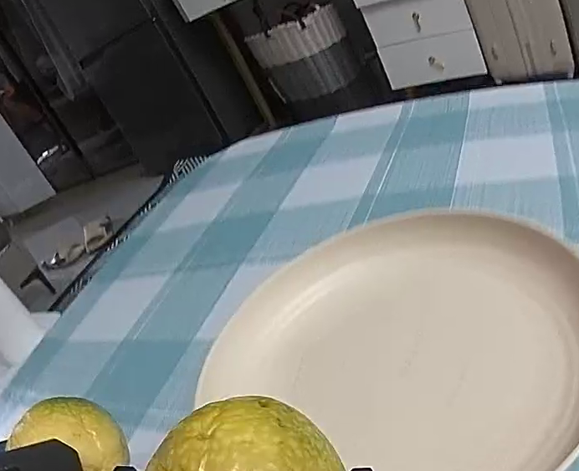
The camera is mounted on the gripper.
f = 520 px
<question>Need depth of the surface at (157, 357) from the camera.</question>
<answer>33.2 cm</answer>
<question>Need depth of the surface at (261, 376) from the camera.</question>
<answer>26.8 cm</answer>
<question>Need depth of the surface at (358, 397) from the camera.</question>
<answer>23.4 cm</answer>
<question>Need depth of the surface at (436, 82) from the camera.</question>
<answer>189.1 cm</answer>
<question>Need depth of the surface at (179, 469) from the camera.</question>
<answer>9.1 cm</answer>
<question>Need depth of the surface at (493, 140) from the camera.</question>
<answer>41.2 cm</answer>
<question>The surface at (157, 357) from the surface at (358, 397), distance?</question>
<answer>15.7 cm</answer>
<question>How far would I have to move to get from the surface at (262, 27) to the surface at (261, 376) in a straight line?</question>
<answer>199.9 cm</answer>
